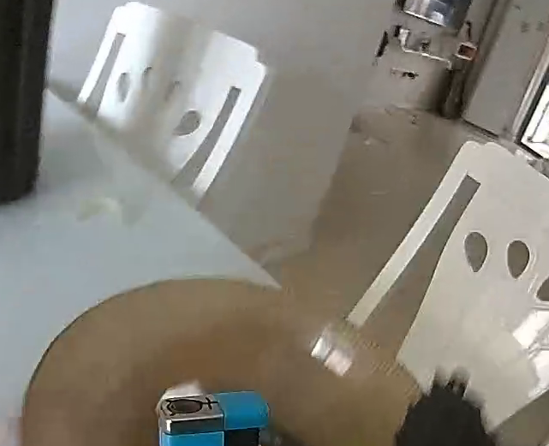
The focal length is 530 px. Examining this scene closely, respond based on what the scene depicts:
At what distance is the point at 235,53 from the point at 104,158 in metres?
0.226

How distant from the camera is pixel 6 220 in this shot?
1.624 feet

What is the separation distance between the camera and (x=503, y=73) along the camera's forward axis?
4.606 metres

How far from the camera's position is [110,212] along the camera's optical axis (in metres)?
0.554

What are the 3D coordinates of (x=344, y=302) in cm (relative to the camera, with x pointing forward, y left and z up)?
(187.6, -25.5, -28.1)

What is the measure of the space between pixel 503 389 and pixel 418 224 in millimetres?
261

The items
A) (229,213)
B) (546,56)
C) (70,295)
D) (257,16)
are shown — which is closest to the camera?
(70,295)

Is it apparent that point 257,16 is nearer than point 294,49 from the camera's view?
Yes

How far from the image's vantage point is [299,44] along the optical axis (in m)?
1.396

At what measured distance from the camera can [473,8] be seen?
167.80 inches

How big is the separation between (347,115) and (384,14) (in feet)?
1.218

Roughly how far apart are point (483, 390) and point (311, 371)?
16.51 inches

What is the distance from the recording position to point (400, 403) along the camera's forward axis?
0.349 m

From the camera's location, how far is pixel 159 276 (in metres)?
0.487

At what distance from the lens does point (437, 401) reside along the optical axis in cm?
14.5

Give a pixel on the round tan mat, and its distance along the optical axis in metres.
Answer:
[118, 365], 0.331 metres

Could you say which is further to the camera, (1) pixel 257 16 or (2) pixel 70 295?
(1) pixel 257 16

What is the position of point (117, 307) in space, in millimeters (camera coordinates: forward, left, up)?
(334, 103, -54)
